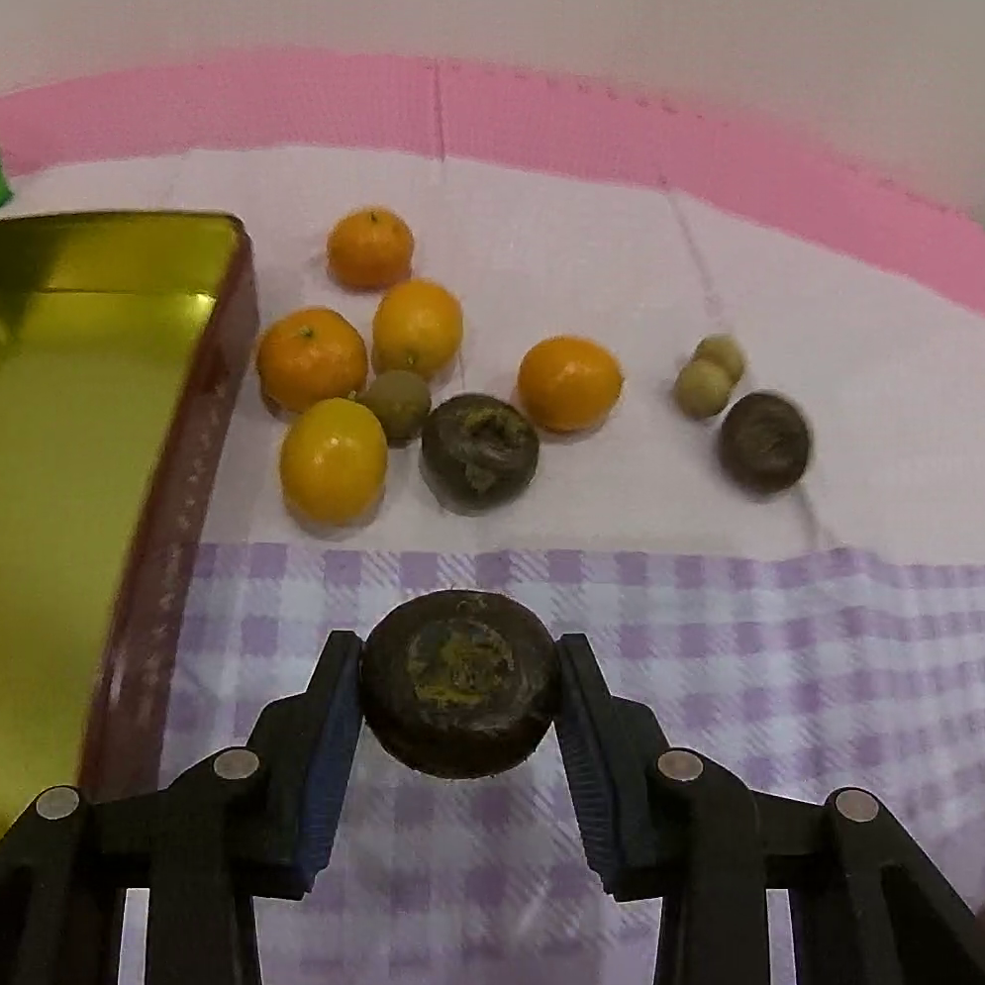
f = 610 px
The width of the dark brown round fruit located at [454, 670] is 0.04 m.
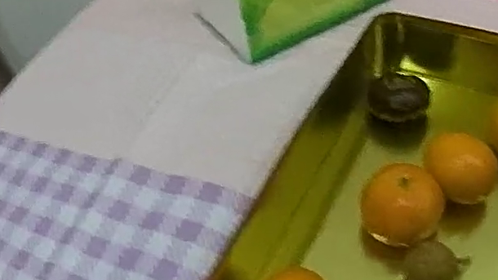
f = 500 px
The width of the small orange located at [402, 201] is 0.04 m.
